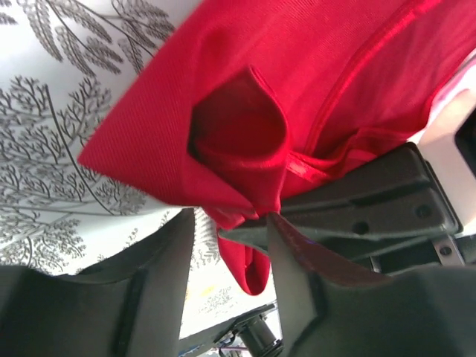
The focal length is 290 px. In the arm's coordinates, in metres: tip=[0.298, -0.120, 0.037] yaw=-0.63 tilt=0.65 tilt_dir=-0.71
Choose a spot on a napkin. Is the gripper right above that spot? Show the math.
Napkin: at (297, 67)
Where the gripper would land: (207, 190)
Error right in the image ≈ 0.049 m
Error up in the image ≈ 0.059 m
Image right, in the arm's axes = (cos(yaw), sin(yaw)) = (cos(-0.63), sin(-0.63)) = (0.808, -0.589)
Image up, in the arm's axes = (-sin(yaw), cos(yaw)) = (0.589, 0.808)
Move = error right × image right + error up × image up = 0.049 × (0.808, -0.589) + 0.059 × (0.589, 0.808) = (0.074, 0.019) m
Target = tip + move = (0.298, -0.120) + (0.074, 0.019) = (0.372, -0.101) m
Length of the move = √(0.074² + 0.019²) = 0.076 m
Lined up (within 0.02 m)? 0.076 ≥ 0.02, so no
